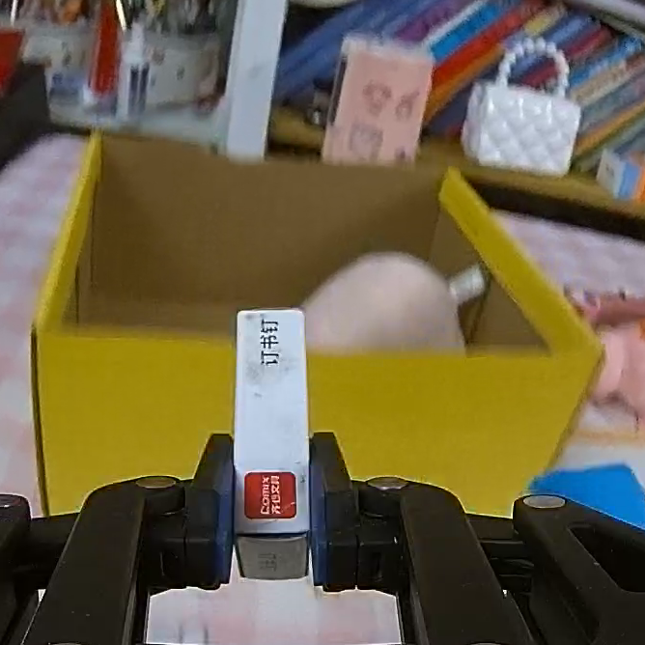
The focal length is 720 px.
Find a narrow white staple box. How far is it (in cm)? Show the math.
Location: (271, 398)
Opposite edges: (233, 446), (309, 444)
Size in pixels = √((309 - 233)² + (446 - 444)²) = 76 px
True size ≈ 1.4 cm
Depth = focal length × true size / size in pixels = 720 × 1.4 / 76 = 13.3 cm
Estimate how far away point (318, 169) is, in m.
0.451
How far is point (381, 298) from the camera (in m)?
0.389
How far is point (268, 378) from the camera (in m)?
0.142
